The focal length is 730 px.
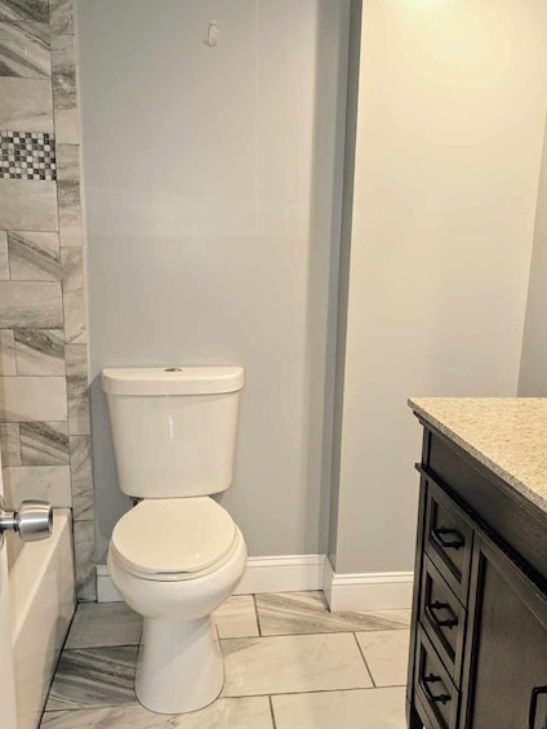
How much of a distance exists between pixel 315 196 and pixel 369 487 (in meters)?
1.02

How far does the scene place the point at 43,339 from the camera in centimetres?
248

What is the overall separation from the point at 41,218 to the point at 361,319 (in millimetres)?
1083

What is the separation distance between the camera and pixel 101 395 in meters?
2.53

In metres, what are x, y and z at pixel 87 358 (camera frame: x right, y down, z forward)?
(-0.63, -0.02, 2.50)

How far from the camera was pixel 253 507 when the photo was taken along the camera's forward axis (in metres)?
2.67

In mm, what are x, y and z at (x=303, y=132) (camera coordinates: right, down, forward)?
(104, -770, 2471)

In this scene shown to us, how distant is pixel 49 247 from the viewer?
2.43 m

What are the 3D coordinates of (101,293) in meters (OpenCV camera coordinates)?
(-0.57, -0.23, 2.48)

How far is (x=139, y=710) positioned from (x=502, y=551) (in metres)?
1.27

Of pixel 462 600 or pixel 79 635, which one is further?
pixel 79 635

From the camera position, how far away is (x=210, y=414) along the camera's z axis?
2403 millimetres

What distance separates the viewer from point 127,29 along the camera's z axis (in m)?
2.35

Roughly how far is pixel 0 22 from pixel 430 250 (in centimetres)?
150

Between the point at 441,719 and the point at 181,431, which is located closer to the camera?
the point at 441,719

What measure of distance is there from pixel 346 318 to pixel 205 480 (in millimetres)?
722

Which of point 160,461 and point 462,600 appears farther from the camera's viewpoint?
point 160,461

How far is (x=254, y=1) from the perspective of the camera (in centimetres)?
238

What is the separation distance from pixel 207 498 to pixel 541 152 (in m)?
1.58

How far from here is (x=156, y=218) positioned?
2455 mm

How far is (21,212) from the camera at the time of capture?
240 cm
